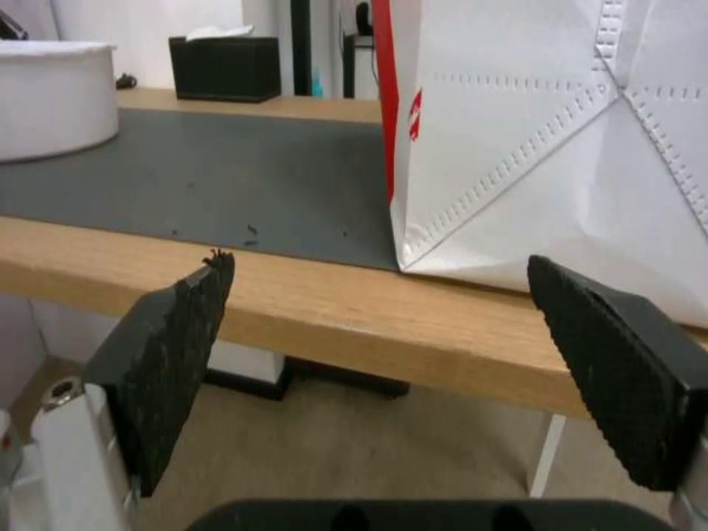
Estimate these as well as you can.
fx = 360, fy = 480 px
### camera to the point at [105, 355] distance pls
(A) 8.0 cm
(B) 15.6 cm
A

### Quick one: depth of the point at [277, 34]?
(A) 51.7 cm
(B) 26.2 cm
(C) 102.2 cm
C

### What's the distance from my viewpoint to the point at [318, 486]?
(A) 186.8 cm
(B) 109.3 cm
B

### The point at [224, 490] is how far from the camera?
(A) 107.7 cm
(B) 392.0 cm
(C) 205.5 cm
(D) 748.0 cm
A

